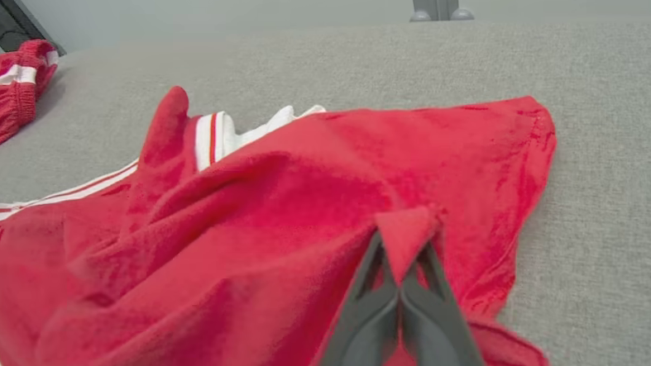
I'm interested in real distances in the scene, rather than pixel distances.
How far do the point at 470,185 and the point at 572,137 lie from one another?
3.35 inches

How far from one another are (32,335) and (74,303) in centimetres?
8.4

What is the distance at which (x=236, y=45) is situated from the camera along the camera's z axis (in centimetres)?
46.5

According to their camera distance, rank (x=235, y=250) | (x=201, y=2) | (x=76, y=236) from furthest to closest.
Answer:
(x=201, y=2), (x=76, y=236), (x=235, y=250)

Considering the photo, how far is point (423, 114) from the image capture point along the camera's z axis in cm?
24.9

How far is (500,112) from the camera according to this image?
234mm

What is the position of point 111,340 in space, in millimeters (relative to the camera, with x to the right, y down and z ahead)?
(-89, 67, 181)

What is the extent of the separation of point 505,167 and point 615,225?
0.062 m

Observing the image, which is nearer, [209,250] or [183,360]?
[183,360]

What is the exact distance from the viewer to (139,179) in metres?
0.273

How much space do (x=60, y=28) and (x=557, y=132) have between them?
4.031 ft

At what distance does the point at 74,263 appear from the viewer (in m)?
0.212

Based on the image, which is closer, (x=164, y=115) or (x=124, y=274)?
(x=124, y=274)

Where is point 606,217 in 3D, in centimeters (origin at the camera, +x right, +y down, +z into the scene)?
(14.5, 1.8, 19.2)

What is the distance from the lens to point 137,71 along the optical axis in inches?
19.09

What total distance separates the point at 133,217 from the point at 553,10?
2.068 ft

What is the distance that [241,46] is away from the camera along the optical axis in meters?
0.458

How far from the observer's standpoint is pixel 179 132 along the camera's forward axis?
0.988 feet

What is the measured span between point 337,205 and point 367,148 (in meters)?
0.046

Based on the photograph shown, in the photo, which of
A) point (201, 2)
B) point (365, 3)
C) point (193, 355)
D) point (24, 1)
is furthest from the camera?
point (24, 1)

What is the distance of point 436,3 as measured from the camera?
26.15 inches

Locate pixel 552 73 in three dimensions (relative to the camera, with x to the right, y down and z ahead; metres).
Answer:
(0.165, -0.081, 0.282)
